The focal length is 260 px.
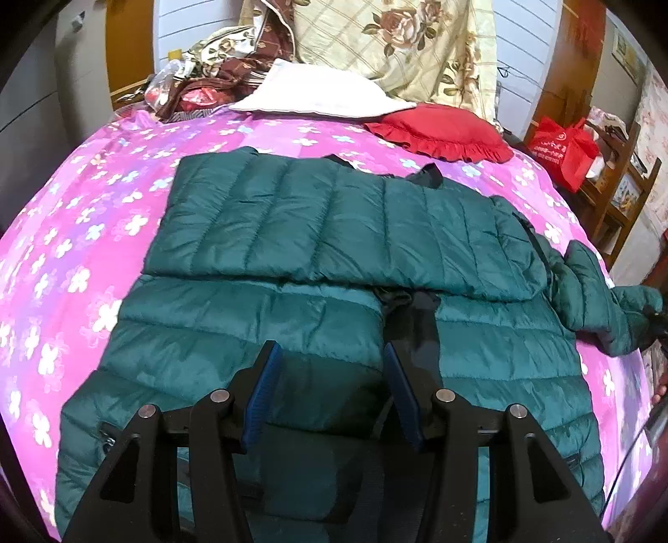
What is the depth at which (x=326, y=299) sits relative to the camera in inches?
7.26

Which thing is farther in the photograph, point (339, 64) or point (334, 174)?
point (339, 64)

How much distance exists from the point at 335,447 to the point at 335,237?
143 millimetres

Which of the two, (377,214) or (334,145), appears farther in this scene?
(334,145)

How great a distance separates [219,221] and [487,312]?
24.1cm

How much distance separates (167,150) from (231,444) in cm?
54.6

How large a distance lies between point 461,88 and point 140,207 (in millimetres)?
940

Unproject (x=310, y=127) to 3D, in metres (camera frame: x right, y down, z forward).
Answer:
(-0.050, -0.323, 0.472)

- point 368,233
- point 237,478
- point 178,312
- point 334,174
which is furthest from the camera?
point 334,174

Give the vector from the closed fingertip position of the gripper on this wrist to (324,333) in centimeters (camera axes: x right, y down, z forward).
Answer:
(-0.6, -0.1, 3.5)

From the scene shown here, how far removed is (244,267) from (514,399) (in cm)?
22.6

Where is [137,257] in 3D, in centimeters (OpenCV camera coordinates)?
(-21.6, -2.5, 22.1)

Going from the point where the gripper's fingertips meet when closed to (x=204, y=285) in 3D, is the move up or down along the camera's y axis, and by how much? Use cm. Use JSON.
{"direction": "up", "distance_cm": 3.1}

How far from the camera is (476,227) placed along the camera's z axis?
0.243 meters

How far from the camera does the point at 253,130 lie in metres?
0.442

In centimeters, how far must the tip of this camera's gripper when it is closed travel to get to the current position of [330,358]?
2.8

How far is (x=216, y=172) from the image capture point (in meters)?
0.225

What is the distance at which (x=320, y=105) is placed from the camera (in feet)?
1.605

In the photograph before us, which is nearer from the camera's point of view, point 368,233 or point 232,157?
point 368,233

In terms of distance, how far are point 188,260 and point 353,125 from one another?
1.618 ft

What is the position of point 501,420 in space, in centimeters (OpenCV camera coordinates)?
(5.7, 4.8, 6.4)

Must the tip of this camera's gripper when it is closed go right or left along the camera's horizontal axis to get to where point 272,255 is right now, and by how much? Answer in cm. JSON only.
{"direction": "left", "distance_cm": 4.4}

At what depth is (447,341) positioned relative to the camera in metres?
0.171

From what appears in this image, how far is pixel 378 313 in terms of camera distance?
0.610 feet

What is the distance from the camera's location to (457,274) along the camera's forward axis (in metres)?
0.191

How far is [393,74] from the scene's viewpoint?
0.647 m

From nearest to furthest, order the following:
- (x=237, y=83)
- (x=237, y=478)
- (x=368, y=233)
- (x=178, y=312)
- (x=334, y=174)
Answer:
(x=237, y=478) < (x=178, y=312) < (x=368, y=233) < (x=334, y=174) < (x=237, y=83)
